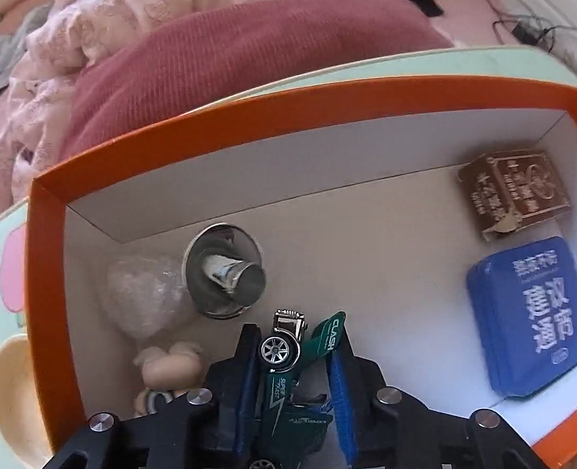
The picture puts pixel 134,244 at a depth of 5.3 inches.
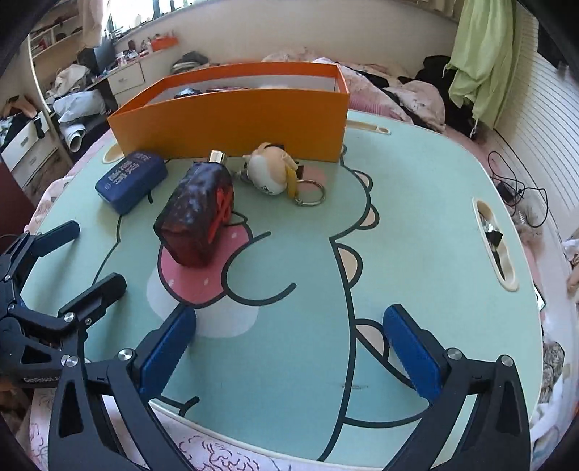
The picture puts pixel 242,214 at a depth of 5.9 inches.
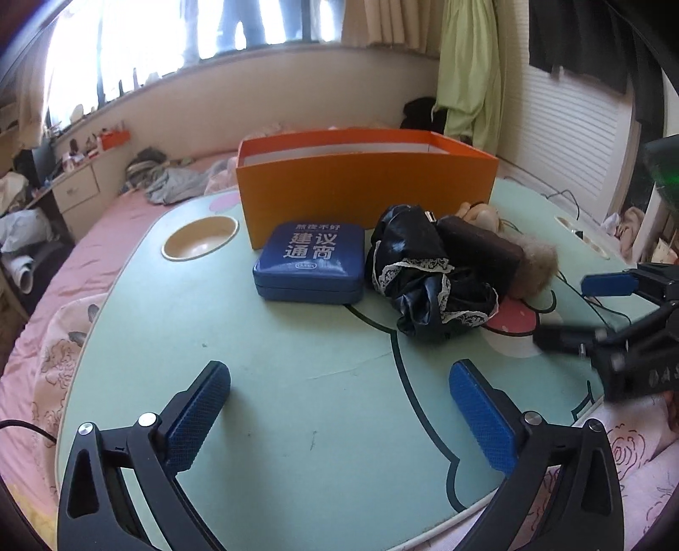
The picture puts pixel 521,103 at a depth of 24.7 inches.
